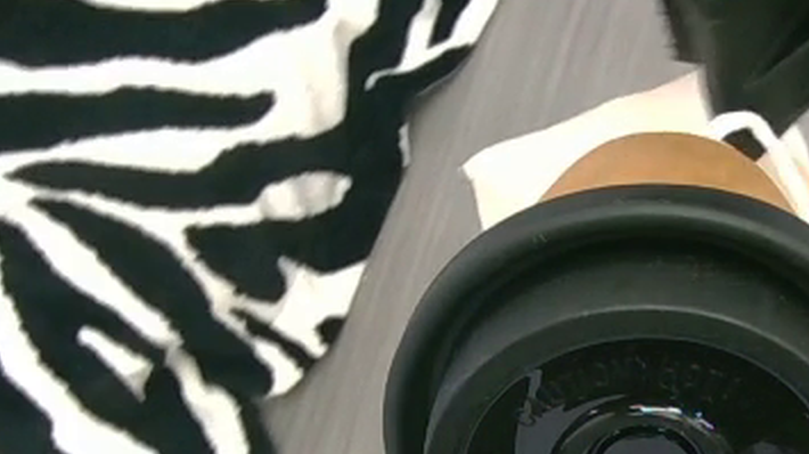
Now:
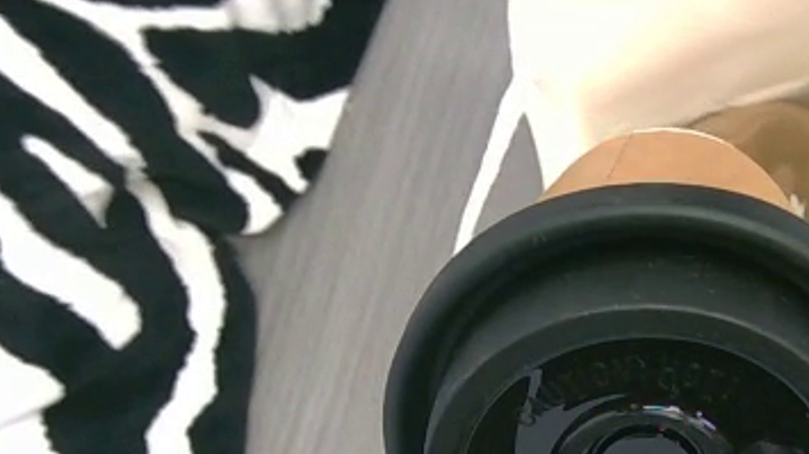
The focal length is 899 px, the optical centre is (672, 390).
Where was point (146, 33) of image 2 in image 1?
[189, 231]
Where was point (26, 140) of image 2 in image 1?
[80, 332]
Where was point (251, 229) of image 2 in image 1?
[275, 391]
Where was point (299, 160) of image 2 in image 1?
[320, 327]
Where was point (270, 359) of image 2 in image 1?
out of view
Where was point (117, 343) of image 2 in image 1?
out of view
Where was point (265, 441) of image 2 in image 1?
out of view
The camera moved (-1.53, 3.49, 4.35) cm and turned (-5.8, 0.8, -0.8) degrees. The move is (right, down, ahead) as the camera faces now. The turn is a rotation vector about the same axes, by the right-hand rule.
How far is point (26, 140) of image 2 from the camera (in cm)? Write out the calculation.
Same point in image 1: (80, 332)
Lens distortion: too large to triangulate
Depth by eye ≈ 41.4 cm
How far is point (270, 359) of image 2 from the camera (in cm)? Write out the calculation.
Same point in image 1: out of view, so can't triangulate
Depth by eye ≈ 54.6 cm
